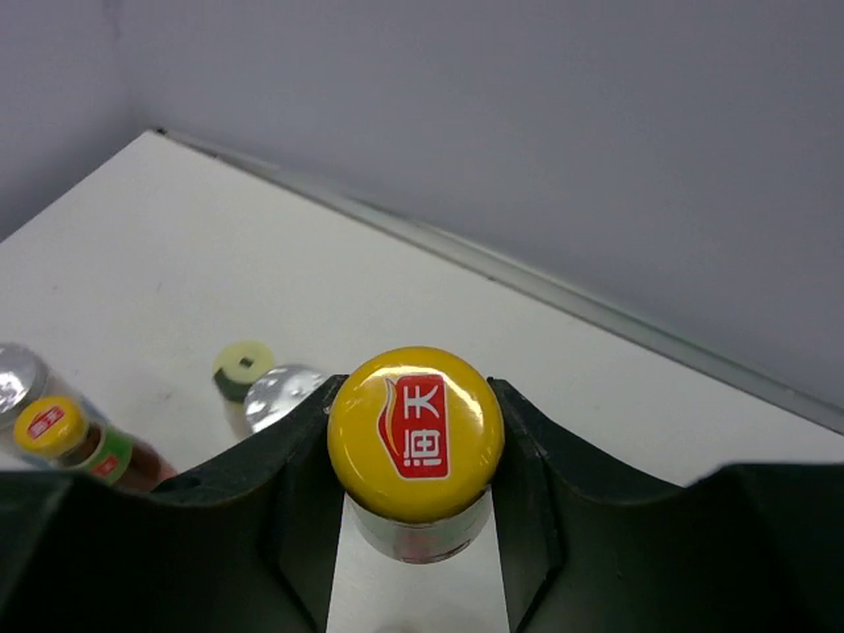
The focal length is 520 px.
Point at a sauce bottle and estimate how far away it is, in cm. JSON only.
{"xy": [54, 431], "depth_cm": 27.5}
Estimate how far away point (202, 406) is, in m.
0.48
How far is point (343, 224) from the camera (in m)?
0.62
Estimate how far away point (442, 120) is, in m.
0.52
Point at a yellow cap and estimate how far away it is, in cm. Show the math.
Pixel: (414, 421)
Edges: (416, 347), (416, 522)
Apparent span = 522 - 347 = 175 px
Actual span ≈ 3.6 cm
Depth = focal length × actual span / apparent span = 520 × 3.6 / 175 = 10.7 cm
